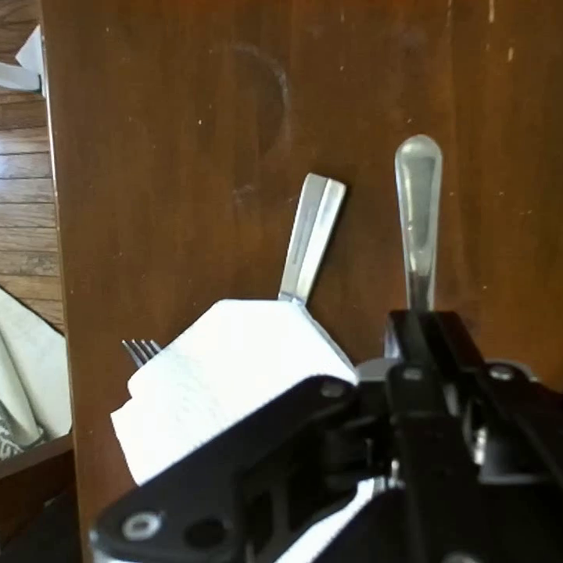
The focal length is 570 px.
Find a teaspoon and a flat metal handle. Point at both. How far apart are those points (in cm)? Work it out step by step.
Teaspoon: pixel (418, 208), depth ≈ 16.8 cm
Flat metal handle: pixel (310, 239), depth ≈ 25.1 cm
Gap across the image ≈ 3.4 cm
Depth gap = 25.1 − 16.8 = 8.3 cm
Total distance = √(gap across the image² + depth gap²) = √(3.4² + 8.3²) = 9.0 cm
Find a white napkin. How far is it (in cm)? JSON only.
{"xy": [240, 359], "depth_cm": 26.3}
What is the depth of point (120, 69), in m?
0.279
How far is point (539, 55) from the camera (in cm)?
21.1
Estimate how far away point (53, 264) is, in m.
1.323
